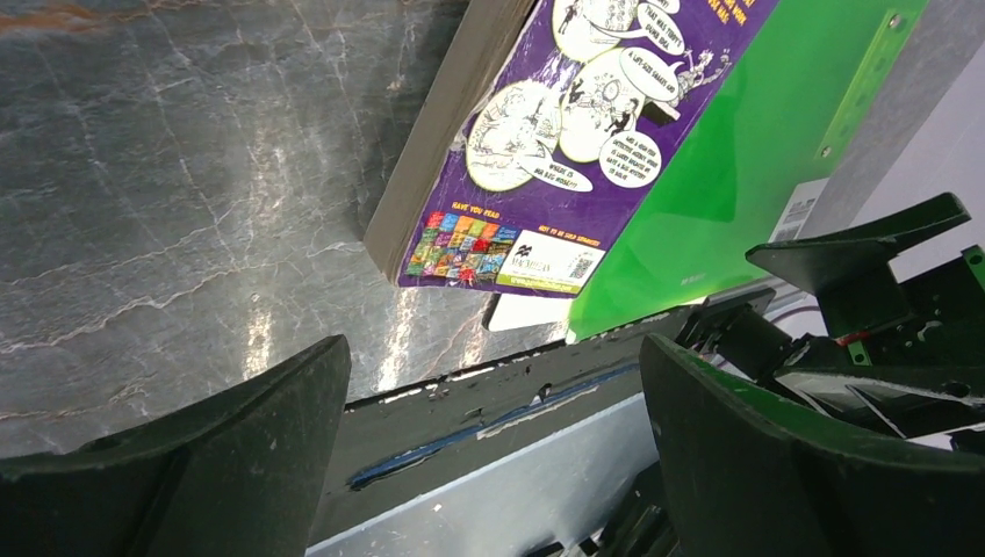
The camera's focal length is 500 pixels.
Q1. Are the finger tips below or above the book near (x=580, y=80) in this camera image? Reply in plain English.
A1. The finger tips appear below the book near (x=580, y=80) in the camera image.

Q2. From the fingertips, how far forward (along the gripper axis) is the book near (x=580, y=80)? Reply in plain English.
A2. 9.3 cm.

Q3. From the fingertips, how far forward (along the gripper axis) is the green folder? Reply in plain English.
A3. 19.7 cm.

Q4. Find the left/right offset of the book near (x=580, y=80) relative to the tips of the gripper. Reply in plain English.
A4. It's 3.2 cm to the right.

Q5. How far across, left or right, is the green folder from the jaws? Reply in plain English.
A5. Approximately 17.8 cm to the right.

